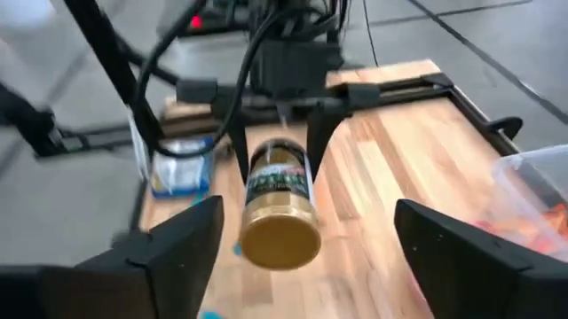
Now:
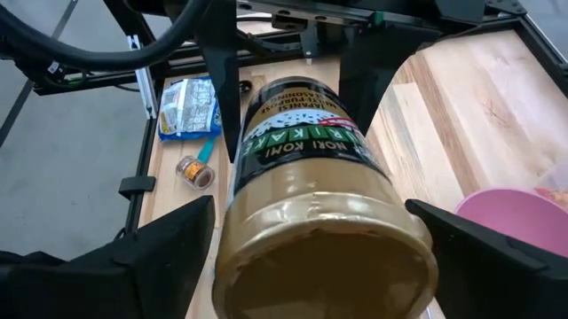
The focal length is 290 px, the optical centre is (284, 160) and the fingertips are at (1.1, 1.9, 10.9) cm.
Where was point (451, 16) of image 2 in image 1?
[356, 102]
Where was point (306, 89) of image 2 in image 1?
[282, 149]
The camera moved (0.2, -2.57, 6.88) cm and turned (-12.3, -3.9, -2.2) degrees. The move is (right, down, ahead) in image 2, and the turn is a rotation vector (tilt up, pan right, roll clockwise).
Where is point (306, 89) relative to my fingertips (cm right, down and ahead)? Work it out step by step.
In image 1: (282, 149)
Lens distortion: small, but the shift is too small to rely on once the turn is undone
Estimated depth ~ 13.1 cm
Right of the camera = (x - centre x) * depth / focal length = (306 - 284) * 13.1 / 290 = 1.0 cm
Down from the camera = (y - centre y) * depth / focal length = (89 - 160) * 13.1 / 290 = -3.2 cm
From the fingertips = (right, down, depth) - fingertips = (1.0, -3.2, 13.1) - (1.1, 1.9, 10.9) = (-0.1, -5.1, 2.2) cm
Would closing now pinch that exact spot? no
